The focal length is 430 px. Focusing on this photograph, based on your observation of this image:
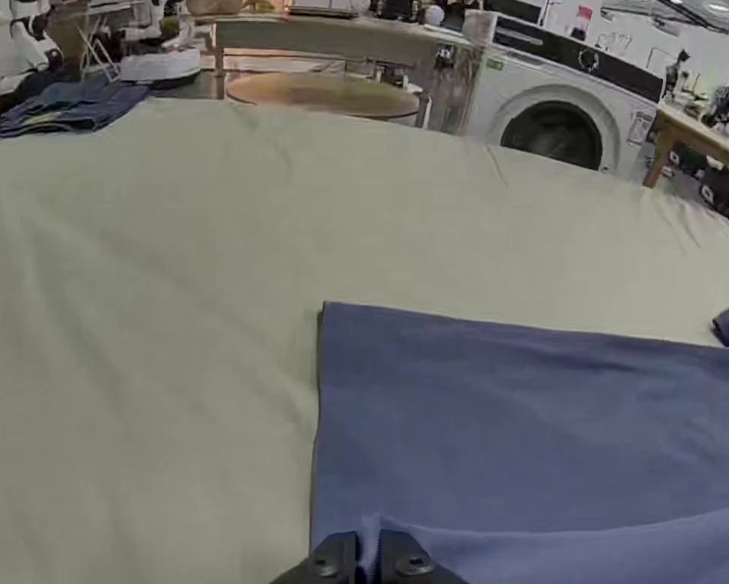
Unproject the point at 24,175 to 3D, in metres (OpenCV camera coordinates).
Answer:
(-0.468, -0.180, 0.462)

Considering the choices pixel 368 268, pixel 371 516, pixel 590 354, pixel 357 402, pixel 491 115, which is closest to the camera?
pixel 371 516

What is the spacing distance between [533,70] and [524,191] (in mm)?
712

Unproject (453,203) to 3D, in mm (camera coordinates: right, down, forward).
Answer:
(114, -115, 538)

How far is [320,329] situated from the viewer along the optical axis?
308 millimetres

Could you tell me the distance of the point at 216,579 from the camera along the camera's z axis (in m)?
0.167

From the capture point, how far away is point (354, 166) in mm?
581

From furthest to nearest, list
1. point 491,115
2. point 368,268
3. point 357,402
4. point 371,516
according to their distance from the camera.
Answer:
1. point 491,115
2. point 368,268
3. point 357,402
4. point 371,516

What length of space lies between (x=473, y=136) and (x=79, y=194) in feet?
3.655

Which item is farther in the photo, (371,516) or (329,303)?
(329,303)

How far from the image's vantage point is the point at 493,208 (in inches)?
21.61

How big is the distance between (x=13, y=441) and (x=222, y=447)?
0.141 m

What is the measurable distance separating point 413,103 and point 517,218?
1214 mm

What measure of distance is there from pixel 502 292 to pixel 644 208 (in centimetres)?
55.8

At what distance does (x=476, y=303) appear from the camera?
1.217 feet

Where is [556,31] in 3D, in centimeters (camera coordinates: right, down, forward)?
(54.5, -76.9, 102.4)

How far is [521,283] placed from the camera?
411 mm

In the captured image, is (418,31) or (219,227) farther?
(418,31)

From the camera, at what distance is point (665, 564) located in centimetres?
14.7

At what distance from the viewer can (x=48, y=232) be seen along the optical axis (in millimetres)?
362

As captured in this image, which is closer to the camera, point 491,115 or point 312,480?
point 312,480

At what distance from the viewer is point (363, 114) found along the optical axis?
53.35 inches

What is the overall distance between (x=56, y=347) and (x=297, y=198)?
0.986ft
